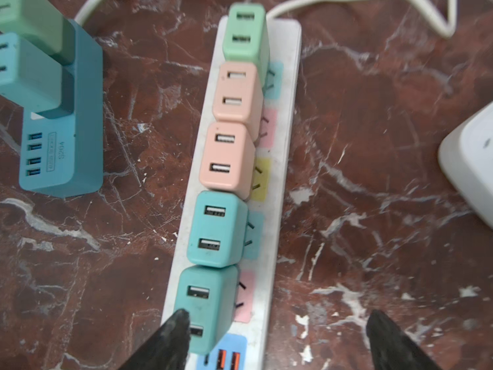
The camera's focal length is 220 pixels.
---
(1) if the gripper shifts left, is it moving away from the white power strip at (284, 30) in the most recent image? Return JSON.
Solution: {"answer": true}
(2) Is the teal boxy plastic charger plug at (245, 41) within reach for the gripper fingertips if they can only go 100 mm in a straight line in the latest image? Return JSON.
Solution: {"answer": false}
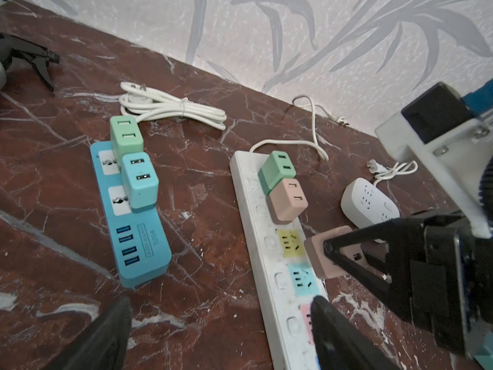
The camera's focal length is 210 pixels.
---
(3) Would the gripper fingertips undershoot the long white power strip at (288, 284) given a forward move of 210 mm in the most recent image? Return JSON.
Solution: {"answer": false}
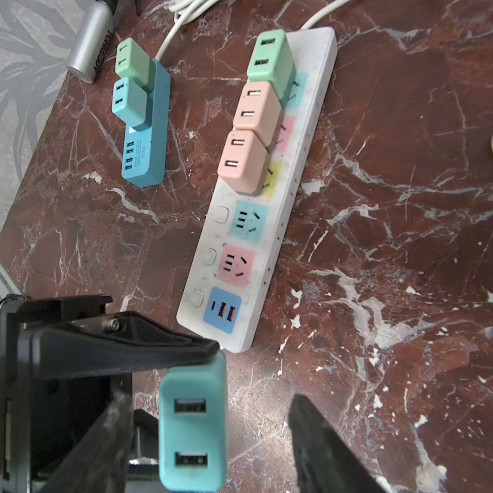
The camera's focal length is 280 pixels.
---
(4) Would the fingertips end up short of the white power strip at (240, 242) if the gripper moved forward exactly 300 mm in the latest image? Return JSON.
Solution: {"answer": false}
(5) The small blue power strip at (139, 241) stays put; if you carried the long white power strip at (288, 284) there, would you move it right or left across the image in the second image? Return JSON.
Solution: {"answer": "left"}
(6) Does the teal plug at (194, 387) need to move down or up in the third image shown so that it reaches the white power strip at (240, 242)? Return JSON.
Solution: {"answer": "up"}
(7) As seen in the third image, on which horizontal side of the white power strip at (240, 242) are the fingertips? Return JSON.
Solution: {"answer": "left"}
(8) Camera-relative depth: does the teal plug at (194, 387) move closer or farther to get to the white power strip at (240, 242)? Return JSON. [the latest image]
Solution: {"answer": "farther"}
